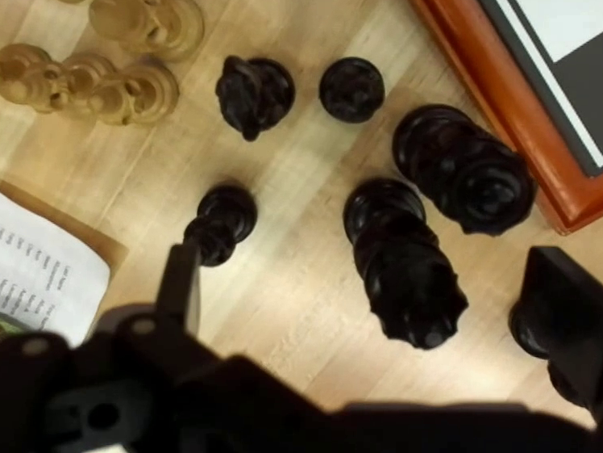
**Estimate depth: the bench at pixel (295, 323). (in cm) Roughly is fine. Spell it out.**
Twenty-nine centimetres.

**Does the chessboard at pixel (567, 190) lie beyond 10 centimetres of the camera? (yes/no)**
Yes.

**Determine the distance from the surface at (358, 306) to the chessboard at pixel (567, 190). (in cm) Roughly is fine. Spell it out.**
Ten centimetres.

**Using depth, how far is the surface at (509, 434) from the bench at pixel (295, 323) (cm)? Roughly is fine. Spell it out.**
Twenty centimetres.

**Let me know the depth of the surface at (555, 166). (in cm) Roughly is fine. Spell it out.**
Twenty-five centimetres.

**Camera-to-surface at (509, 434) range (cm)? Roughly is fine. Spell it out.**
Nine centimetres.

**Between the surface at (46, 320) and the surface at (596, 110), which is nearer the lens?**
The surface at (596, 110).

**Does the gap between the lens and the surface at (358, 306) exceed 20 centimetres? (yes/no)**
Yes.

